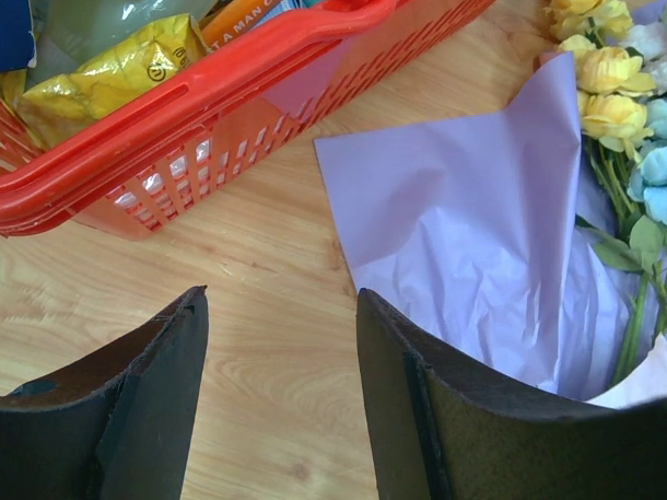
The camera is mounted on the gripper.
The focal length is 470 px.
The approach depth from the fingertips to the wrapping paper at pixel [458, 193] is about 8.3 in.
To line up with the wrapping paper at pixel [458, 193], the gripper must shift right.
